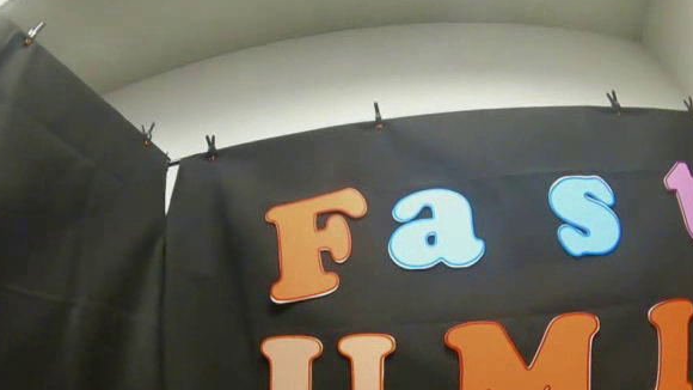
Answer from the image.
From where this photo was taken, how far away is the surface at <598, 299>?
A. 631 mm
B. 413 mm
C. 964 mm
A
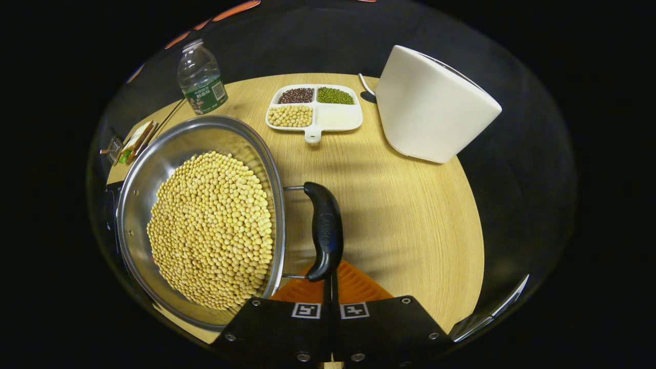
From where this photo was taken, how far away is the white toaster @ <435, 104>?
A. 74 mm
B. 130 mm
B
